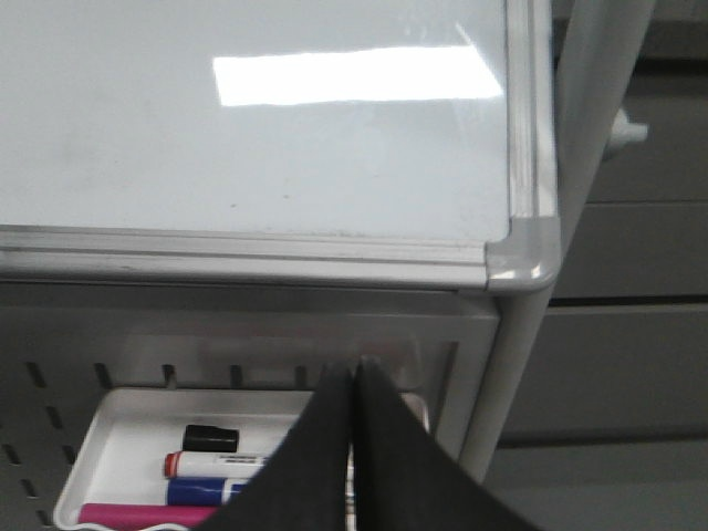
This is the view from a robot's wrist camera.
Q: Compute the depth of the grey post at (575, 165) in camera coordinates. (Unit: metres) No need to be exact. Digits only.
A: 0.23
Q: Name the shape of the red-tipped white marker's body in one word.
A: Cylindrical
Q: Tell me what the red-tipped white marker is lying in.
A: A white tray
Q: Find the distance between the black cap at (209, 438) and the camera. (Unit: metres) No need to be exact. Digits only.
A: 0.33
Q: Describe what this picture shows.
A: A glossy white board with a silver frame sits above a white tray holding several markers, with a grey post on the right and a dark gripper in the foreground.
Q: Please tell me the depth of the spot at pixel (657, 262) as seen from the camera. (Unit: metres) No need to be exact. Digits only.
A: 0.78
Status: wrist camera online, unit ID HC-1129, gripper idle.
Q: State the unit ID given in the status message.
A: HC-1129
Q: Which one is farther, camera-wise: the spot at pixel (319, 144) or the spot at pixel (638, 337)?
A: spot at pixel (638, 337)
